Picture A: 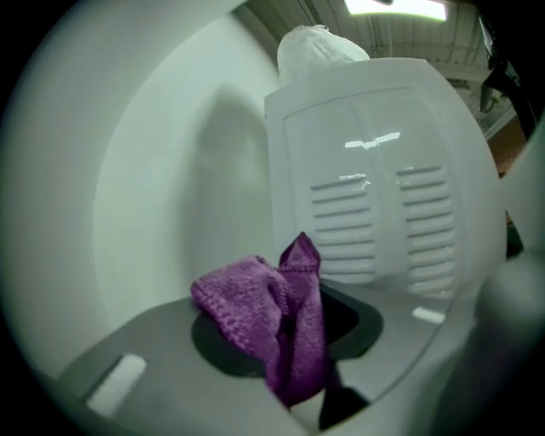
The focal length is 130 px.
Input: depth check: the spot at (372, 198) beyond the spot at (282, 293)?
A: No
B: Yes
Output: B
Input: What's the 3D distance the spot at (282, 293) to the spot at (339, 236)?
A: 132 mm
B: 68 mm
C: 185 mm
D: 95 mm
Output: B
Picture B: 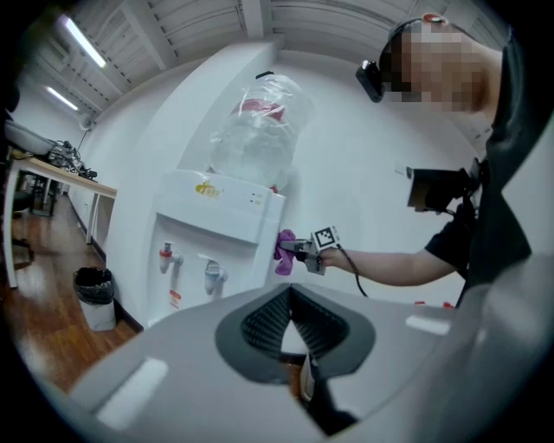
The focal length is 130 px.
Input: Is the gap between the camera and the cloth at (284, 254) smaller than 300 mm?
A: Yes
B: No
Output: B
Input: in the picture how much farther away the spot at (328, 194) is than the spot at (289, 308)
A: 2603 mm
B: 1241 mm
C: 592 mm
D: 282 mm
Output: C
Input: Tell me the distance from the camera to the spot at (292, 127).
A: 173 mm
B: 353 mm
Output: B
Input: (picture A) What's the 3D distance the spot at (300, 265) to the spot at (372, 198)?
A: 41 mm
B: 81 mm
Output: B
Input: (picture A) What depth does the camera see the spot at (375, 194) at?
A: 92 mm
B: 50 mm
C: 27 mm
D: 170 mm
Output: A
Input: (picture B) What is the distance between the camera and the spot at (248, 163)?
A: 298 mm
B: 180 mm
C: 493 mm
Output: A
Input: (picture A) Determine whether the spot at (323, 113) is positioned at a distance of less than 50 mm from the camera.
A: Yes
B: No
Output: B
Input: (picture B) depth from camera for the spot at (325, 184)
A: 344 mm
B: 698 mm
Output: B
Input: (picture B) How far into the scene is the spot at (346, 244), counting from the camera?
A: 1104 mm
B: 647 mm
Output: B
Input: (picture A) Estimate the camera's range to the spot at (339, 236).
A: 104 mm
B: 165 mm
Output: A
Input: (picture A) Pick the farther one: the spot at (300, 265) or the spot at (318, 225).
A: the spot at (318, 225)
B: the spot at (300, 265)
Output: A
